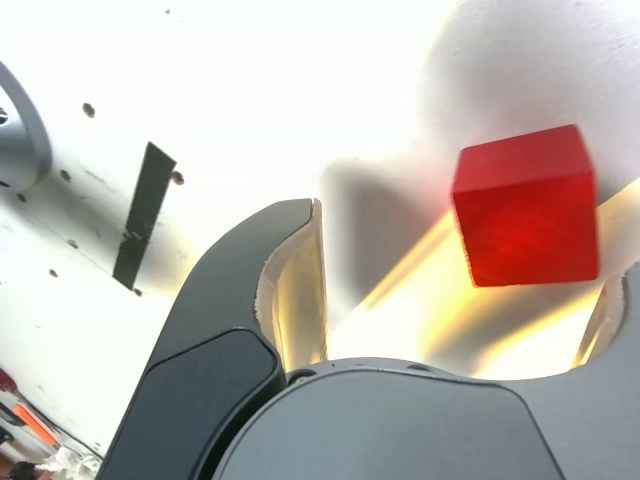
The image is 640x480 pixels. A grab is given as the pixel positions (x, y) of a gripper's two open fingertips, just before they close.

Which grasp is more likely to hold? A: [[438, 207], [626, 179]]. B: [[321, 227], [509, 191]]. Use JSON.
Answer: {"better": "A", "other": "finger_hits_object"}

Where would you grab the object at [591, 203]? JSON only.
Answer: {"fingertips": [[440, 207], [624, 179]]}

